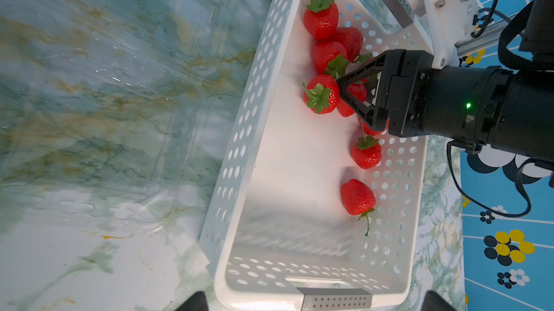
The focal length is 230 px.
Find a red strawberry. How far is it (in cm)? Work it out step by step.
Position in the image: (321, 92)
Edges: (306, 103), (337, 86)
Size in pixels = sqrt((337 - 306)^2 + (103 - 86)^2) = 35 px
Physical size ≈ 3.7 cm
Distance from the camera = focal length * physical size / size in pixels = 230 * 3.7 / 35 = 24.3 cm
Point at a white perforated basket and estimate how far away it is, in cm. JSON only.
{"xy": [293, 256], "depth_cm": 25.2}
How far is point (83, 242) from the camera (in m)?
0.15
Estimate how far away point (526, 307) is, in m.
0.54
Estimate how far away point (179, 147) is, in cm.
18.4
